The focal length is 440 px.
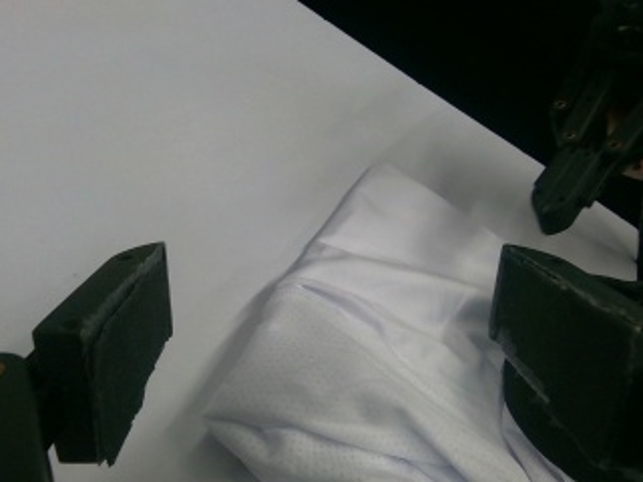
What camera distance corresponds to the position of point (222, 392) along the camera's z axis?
0.487 ft

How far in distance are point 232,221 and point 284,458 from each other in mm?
115

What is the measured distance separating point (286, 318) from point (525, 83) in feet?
1.38

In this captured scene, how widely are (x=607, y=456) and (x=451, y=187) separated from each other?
277 millimetres

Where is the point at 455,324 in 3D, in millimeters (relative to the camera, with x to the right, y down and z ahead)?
(70, 44, 235)

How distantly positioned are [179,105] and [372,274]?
0.15 metres

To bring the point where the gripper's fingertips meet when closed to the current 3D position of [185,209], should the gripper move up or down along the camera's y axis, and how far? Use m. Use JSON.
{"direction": "up", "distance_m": 0.023}

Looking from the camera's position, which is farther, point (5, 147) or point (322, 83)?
point (322, 83)

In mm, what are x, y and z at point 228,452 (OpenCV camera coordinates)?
(-32, 72, 145)

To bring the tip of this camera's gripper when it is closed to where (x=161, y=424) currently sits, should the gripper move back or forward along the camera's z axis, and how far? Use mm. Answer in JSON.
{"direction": "forward", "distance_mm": 27}

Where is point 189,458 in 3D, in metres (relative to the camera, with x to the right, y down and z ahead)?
(-0.043, 0.071, 0.138)

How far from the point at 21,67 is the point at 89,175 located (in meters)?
0.09

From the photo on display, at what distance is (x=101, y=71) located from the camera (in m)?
0.25

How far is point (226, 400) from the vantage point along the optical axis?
0.481 feet

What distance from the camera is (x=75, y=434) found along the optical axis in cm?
6.2

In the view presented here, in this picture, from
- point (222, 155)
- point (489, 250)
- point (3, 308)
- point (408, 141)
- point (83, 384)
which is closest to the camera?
point (83, 384)

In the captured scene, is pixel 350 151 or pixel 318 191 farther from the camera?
pixel 350 151

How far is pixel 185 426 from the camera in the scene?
14.4 centimetres

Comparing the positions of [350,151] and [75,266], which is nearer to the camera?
[75,266]

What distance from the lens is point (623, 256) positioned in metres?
0.38

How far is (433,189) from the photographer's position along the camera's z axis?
0.32m

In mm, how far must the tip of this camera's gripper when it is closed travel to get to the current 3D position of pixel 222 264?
95

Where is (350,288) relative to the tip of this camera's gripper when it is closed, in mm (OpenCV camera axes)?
(12, 16, 106)

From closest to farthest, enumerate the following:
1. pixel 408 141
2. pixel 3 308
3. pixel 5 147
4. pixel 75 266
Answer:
pixel 3 308 < pixel 75 266 < pixel 5 147 < pixel 408 141

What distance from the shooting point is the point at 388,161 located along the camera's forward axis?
319mm

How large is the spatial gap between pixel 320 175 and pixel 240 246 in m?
0.09

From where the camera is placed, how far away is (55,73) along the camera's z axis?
23.0 centimetres
